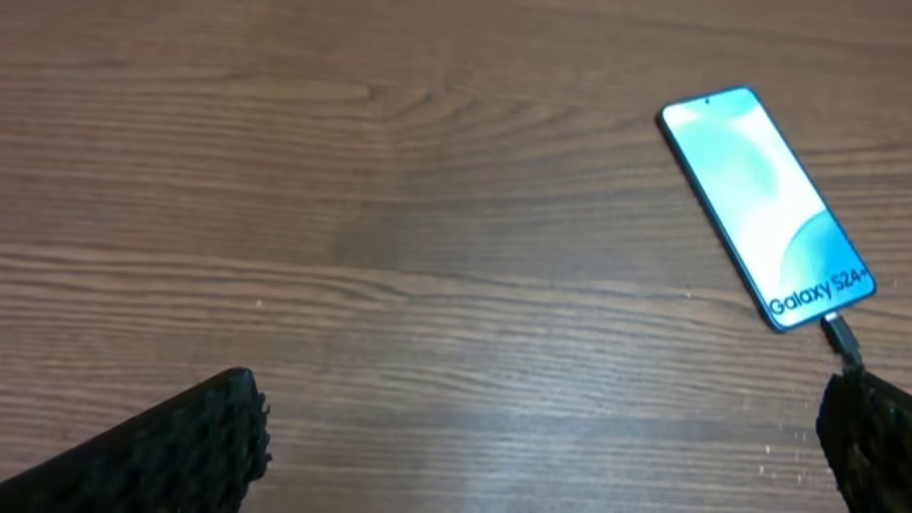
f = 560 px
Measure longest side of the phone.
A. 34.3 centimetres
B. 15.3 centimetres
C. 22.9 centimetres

B.

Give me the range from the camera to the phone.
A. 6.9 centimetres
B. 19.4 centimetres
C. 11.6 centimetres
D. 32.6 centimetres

D.

